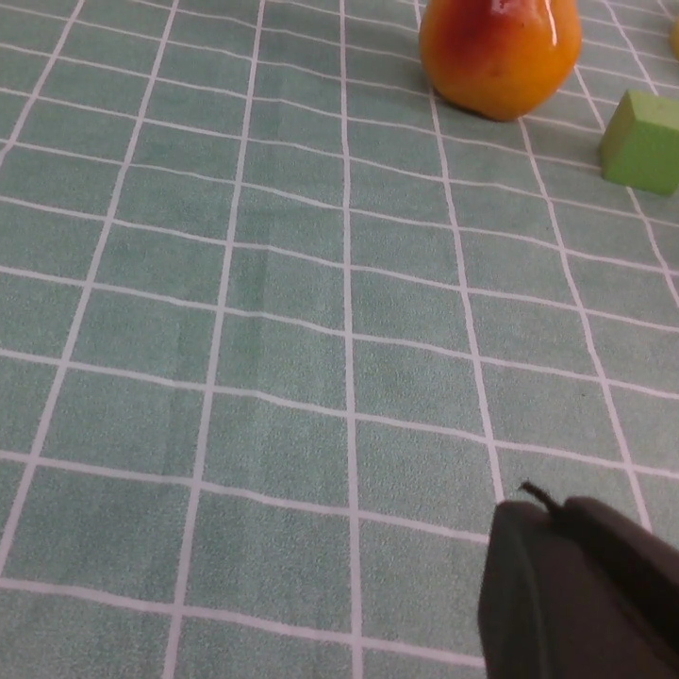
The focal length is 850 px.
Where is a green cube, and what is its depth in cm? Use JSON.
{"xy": [652, 141], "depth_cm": 39.6}
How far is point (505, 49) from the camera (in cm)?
39.5
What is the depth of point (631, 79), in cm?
50.2
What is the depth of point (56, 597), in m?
0.21
